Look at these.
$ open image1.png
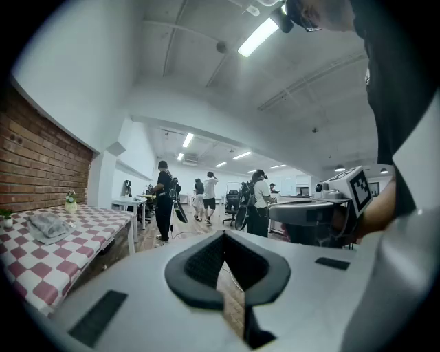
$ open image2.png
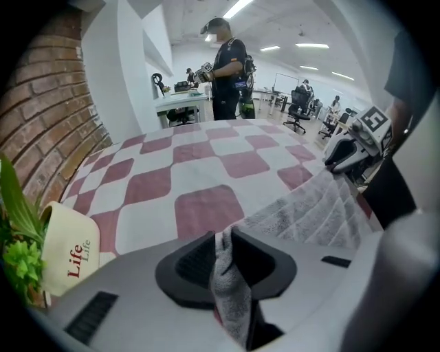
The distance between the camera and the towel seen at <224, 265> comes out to 0.1 m.
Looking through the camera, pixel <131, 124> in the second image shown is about 0.4 m away.
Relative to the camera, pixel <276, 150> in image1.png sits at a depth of 2.7 m.
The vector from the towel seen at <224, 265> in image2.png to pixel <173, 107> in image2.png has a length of 1.1 m.
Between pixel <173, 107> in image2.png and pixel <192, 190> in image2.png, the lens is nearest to pixel <192, 190> in image2.png.
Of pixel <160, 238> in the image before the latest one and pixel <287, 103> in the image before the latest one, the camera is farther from pixel <287, 103> in the image before the latest one.
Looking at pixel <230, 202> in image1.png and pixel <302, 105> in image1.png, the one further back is pixel <230, 202> in image1.png.
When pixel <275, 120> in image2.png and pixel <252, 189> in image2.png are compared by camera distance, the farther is pixel <275, 120> in image2.png.
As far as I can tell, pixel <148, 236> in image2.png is 0.1 m from the camera.
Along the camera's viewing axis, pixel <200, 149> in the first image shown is 4.6 m out.
